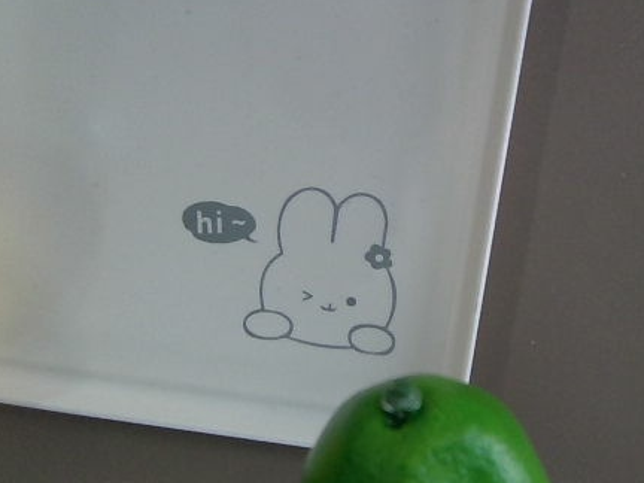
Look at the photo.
need distance the spot at column 594, row 170 to the spot at column 594, row 342
1. 0.01 m
2. 0.07 m
3. 0.04 m
4. 0.02 m
2
What's the depth to the spot at column 594, row 170?
1. 0.44 m
2. 0.25 m
2
Can you tell how far the spot at column 45, row 336 is from the camera?
1. 0.28 m
2. 0.17 m
3. 0.10 m
4. 0.06 m
1
the depth at the spot at column 406, row 322?
1. 0.27 m
2. 0.49 m
3. 0.90 m
4. 0.15 m
1
The spot at column 166, row 76 is how far from the camera?
1. 0.18 m
2. 0.26 m
2
Estimate how far the spot at column 406, row 322 lies from the spot at column 301, row 418 in the physical scene.
1. 0.03 m
2. 0.02 m
3. 0.06 m
3
How long would a straight line from the spot at column 45, row 336 to the spot at column 444, row 146 be?
1. 0.17 m
2. 0.08 m
1
What is the distance between the camera and the spot at column 301, row 418?
1. 0.28 m
2. 0.61 m
3. 0.41 m
1
